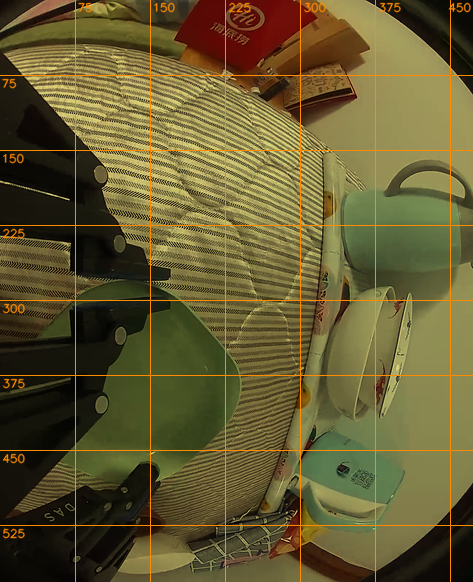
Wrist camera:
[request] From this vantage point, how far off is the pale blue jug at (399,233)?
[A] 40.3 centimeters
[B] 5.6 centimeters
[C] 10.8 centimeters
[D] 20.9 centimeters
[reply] [D] 20.9 centimeters
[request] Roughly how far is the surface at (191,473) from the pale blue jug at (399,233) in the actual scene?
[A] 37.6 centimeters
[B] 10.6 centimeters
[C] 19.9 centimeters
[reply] [A] 37.6 centimeters
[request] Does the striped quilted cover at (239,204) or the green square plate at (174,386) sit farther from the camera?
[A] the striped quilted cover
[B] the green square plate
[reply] [A] the striped quilted cover
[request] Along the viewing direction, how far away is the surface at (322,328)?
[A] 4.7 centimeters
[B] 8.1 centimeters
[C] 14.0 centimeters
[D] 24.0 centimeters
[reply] [D] 24.0 centimeters
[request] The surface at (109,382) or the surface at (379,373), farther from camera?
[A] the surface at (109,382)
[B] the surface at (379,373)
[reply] [B] the surface at (379,373)
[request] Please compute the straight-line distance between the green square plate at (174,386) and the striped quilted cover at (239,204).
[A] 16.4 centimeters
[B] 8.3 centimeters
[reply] [A] 16.4 centimeters
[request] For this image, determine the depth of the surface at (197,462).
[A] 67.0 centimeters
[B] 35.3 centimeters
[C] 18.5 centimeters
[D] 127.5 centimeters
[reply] [C] 18.5 centimeters
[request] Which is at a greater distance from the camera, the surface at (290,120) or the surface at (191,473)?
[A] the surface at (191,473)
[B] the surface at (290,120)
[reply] [B] the surface at (290,120)
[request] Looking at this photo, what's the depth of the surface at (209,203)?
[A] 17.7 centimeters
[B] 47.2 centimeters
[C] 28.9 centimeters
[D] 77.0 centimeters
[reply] [A] 17.7 centimeters
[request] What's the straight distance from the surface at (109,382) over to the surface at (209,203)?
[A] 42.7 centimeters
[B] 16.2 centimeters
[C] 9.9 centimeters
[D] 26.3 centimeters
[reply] [B] 16.2 centimeters
